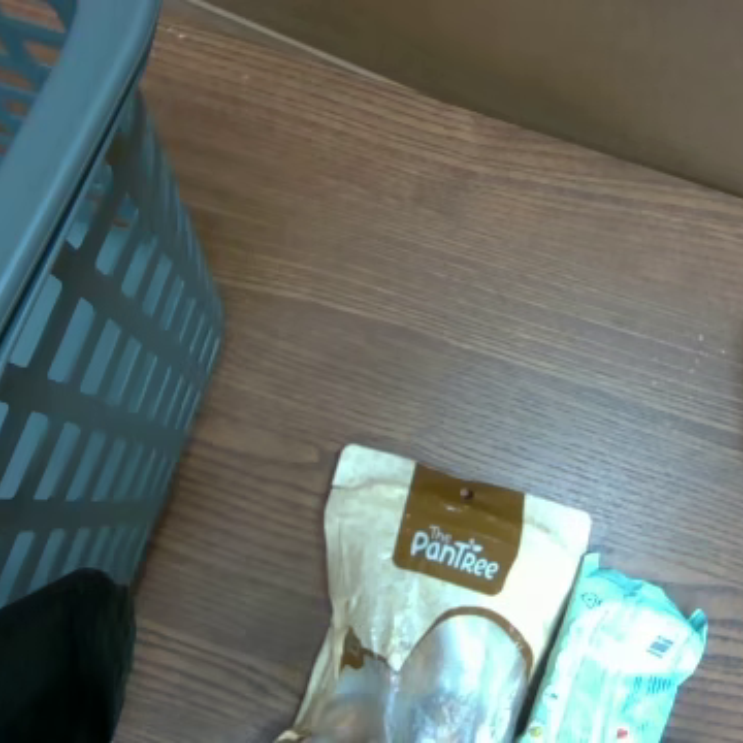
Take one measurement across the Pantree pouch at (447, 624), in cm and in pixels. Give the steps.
Physical size ≈ 12.3 cm
Opposite edges: (330, 595), (544, 649)
Size in pixels = √((544 - 330)² + (649 - 595)²) = 221 px
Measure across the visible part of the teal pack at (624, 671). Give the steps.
Physical size ≈ 7.5 cm
Opposite edges: (554, 646), (677, 690)
Size in pixels = √((677 - 554)² + (690 - 646)²) = 131 px
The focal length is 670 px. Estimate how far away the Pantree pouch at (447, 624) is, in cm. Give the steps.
Depth = focal length × physical size / size in pixels = 670 × 12.3 / 221 = 37.3 cm
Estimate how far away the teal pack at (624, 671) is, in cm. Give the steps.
Depth = focal length × physical size / size in pixels = 670 × 7.5 / 131 = 38.4 cm
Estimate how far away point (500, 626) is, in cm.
37.0
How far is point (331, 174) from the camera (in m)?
0.45
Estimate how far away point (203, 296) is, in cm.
33.3
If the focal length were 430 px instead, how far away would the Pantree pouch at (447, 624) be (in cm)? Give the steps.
Depth = focal length × physical size / size in pixels = 430 × 12.3 / 221 = 23.9 cm
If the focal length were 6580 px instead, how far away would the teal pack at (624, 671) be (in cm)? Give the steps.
Depth = focal length × physical size / size in pixels = 6580 × 7.5 / 131 = 376.7 cm
